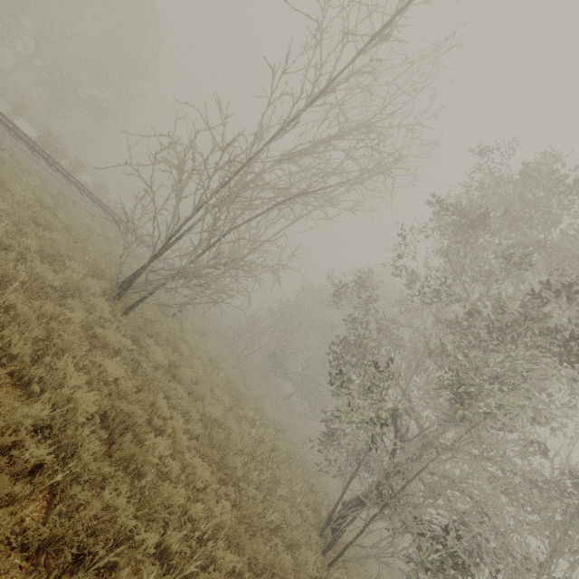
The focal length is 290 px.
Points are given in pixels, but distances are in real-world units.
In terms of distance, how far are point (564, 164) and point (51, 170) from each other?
70.0 feet

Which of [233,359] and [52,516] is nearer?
[52,516]

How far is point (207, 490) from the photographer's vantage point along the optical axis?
5934 mm

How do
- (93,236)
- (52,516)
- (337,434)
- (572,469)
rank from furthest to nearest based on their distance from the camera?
(337,434) > (93,236) > (572,469) > (52,516)

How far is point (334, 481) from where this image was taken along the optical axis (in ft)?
61.1

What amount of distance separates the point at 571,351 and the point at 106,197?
93.5ft

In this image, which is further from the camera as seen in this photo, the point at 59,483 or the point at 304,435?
the point at 304,435

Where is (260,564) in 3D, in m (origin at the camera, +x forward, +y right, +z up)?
(5.49, -0.56, -5.22)

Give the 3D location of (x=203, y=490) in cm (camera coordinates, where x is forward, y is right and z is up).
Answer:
(600, -179, -417)

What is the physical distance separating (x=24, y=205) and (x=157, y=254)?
4105mm

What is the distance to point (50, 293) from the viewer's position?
6438mm

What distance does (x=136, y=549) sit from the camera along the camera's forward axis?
3.88 m

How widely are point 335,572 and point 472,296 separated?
867 centimetres

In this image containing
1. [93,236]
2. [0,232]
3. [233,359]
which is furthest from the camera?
[233,359]

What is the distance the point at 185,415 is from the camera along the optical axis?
7508mm

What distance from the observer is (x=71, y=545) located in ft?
10.3

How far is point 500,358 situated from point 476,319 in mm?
4050

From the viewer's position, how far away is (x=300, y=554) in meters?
7.08

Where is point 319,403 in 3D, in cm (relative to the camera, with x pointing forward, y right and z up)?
(2819, 295, -1114)

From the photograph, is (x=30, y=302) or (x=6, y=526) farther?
(x=30, y=302)

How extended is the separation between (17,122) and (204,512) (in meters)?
29.2

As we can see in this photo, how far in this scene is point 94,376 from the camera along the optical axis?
5906mm

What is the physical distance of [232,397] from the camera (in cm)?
1325
